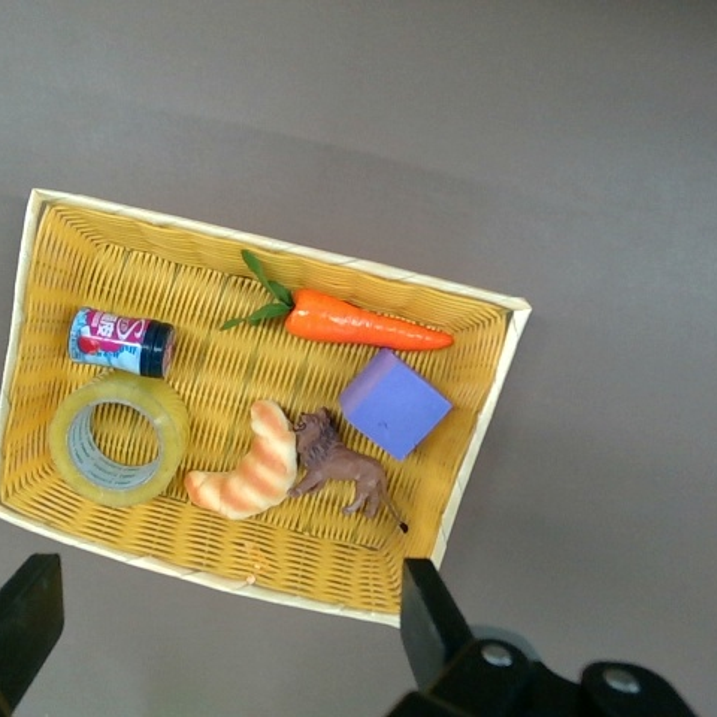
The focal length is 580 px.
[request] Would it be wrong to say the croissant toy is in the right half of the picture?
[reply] Yes.
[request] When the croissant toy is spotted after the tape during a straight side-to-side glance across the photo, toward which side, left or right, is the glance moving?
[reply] Right.
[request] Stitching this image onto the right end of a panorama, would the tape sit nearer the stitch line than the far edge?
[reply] Yes.
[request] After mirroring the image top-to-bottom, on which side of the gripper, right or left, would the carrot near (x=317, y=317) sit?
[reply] Right.
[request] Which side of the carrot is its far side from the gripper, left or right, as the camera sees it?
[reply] Right.
